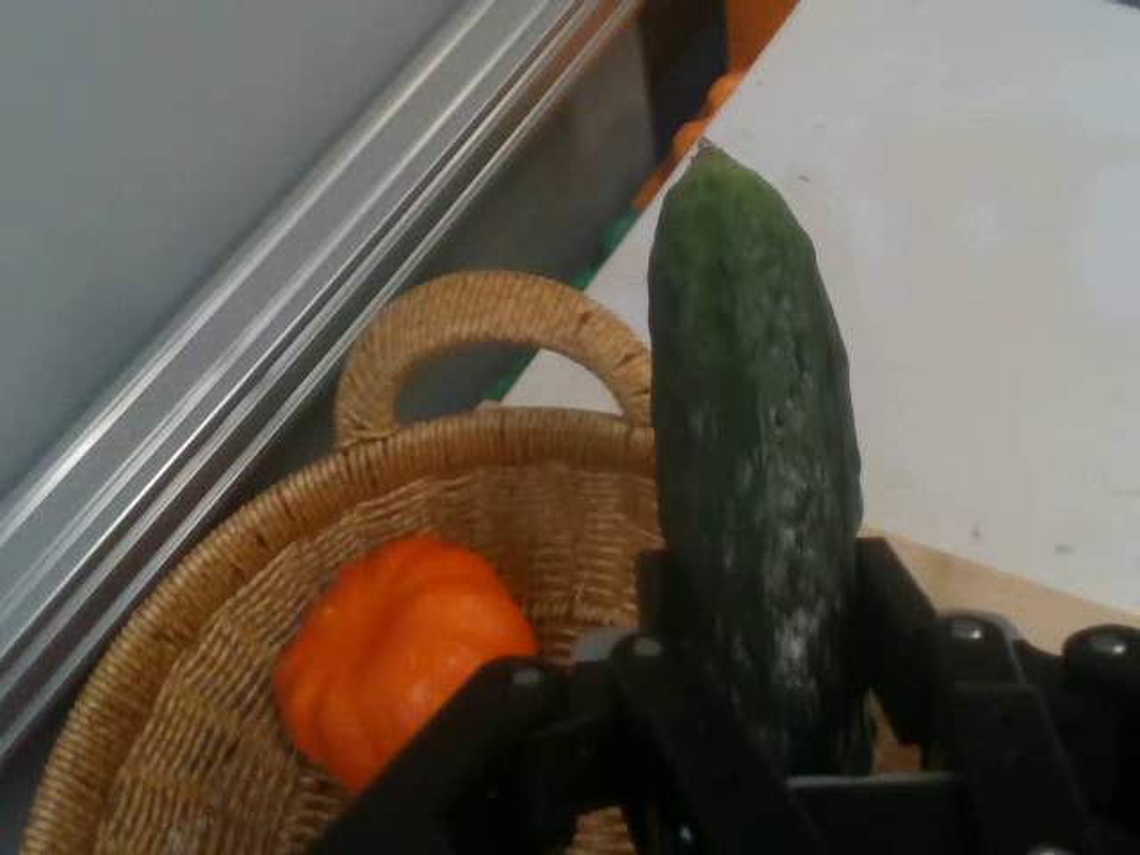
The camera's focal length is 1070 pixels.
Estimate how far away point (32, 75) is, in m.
0.39
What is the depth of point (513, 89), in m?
0.54
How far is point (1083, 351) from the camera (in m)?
0.44
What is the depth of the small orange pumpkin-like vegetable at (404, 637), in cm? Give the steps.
Actual span: about 8.0 cm
Endpoints: (284, 730), (494, 569)
Span in pixels = sqrt((494 - 284)^2 + (730 - 569)^2) = 265 px
Depth = focal length * actual span / span in pixels = 1070 * 8.0 / 265 = 32.3 cm
